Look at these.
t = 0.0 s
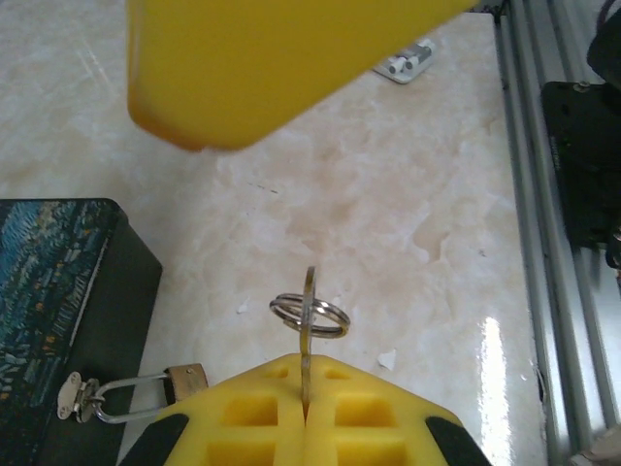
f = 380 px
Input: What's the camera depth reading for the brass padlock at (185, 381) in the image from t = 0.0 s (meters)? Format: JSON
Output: {"value_m": 0.252}
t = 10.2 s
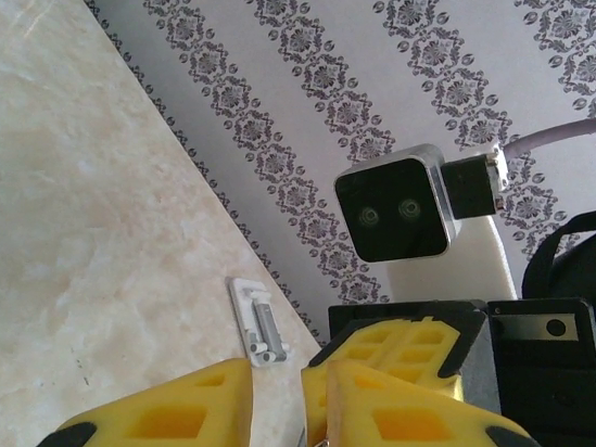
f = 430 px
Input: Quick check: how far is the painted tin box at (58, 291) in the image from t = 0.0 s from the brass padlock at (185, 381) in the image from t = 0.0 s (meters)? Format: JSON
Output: {"value_m": 0.096}
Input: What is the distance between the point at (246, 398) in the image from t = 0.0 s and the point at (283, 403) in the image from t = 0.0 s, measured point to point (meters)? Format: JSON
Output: {"value_m": 0.008}
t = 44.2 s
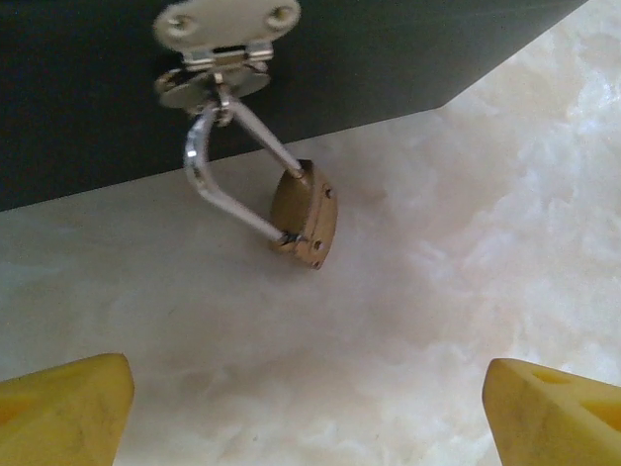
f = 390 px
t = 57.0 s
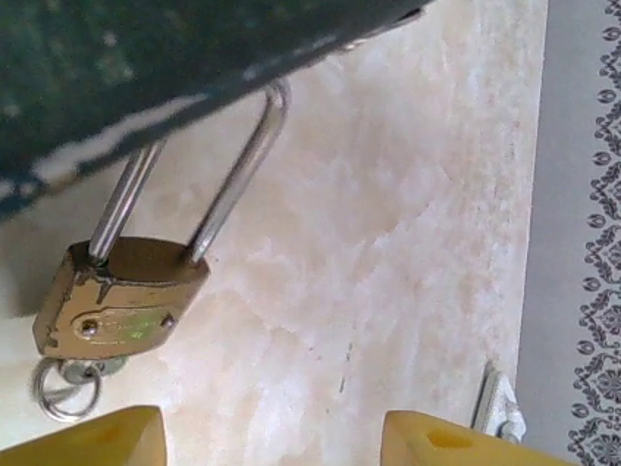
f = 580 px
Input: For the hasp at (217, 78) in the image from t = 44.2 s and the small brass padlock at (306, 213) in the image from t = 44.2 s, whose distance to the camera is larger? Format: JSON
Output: {"value": "small brass padlock"}
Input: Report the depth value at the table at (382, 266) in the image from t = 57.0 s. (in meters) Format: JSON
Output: {"value_m": 0.271}
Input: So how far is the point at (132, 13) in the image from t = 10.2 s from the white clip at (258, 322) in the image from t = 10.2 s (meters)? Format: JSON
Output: {"value_m": 0.501}
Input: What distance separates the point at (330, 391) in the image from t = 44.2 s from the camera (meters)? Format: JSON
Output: {"value_m": 0.135}
